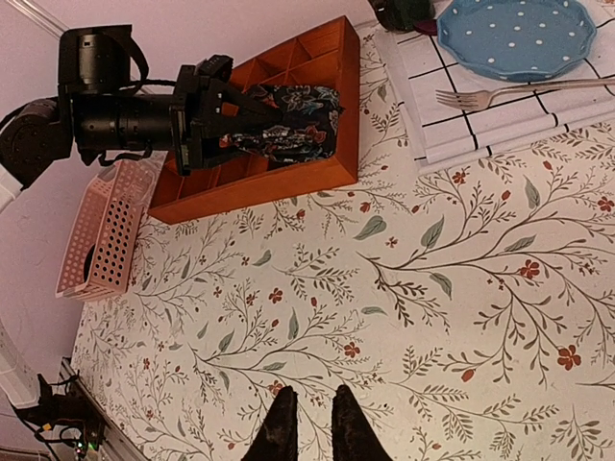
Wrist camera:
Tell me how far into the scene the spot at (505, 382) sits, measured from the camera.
19.2 centimetres
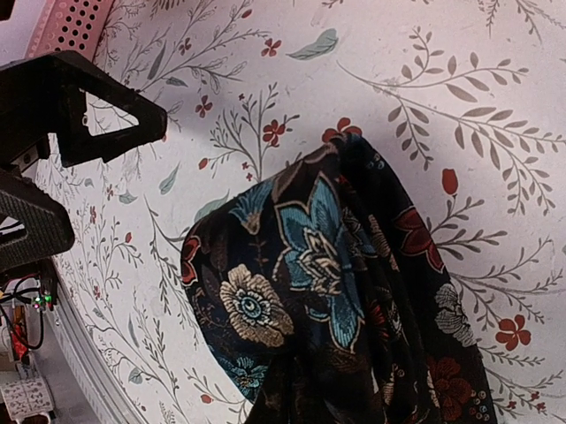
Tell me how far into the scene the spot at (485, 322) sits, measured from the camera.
8.8 centimetres
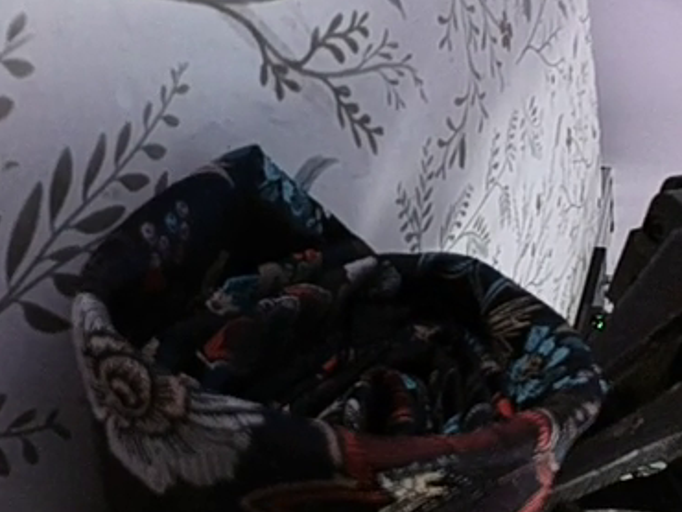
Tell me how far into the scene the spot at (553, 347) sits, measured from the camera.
8.7 centimetres
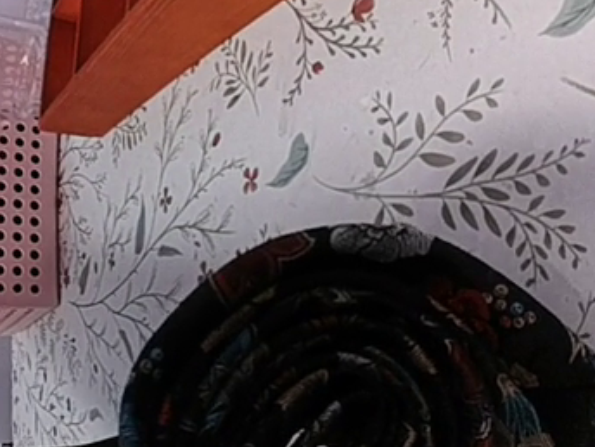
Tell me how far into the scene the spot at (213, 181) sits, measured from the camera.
27.6 centimetres
